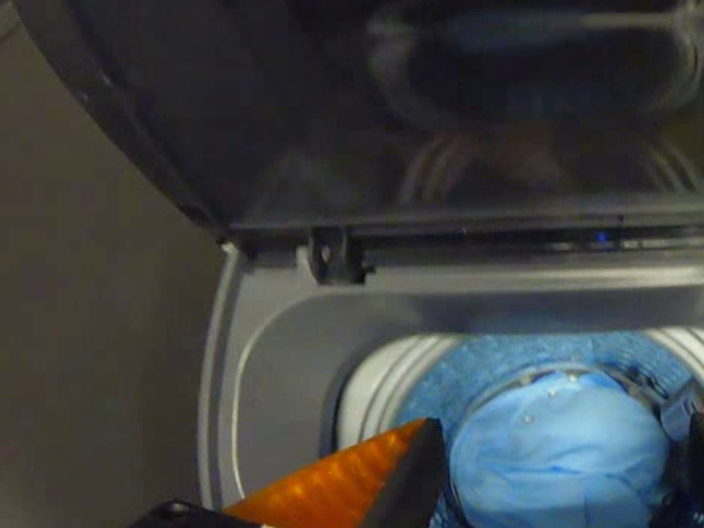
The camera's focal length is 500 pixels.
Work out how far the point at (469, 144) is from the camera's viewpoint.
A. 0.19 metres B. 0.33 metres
A
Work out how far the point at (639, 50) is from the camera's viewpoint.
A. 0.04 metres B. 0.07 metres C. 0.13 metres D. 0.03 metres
C
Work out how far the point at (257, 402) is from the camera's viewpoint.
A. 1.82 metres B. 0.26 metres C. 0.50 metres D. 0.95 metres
B
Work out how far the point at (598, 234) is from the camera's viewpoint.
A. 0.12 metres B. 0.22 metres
B
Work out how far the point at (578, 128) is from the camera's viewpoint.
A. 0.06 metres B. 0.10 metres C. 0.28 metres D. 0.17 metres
D
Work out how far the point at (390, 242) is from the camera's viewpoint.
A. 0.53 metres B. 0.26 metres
B
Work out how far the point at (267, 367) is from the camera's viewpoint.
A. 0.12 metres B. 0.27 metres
B
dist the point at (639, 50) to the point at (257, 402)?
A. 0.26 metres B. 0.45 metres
A
